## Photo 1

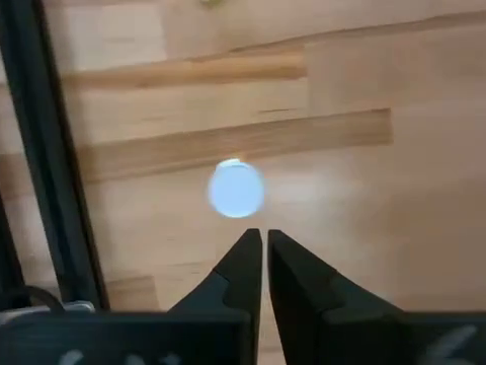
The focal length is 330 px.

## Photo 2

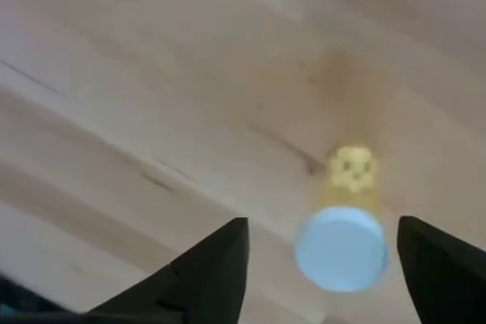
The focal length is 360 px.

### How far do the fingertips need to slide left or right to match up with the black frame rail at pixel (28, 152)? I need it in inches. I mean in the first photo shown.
left 5.1 in

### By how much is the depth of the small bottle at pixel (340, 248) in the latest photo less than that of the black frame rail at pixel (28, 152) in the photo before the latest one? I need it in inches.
3.7 in

